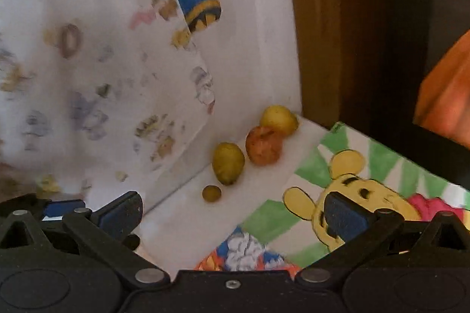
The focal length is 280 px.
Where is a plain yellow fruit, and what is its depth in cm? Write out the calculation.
Location: (228, 158)
Endpoints: (224, 184), (232, 143)
Size in the image = √((232 − 224)² + (184 − 143)²) = 42 px
Real size ≈ 6.8 cm
Distance from the camera = focal length × real size ÷ size in the image = 280 × 6.8 ÷ 42 = 45.3 cm
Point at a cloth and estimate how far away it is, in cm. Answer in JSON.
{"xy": [69, 74], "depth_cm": 26.0}
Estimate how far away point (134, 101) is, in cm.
32.6
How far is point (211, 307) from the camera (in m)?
0.05
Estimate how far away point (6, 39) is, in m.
0.19
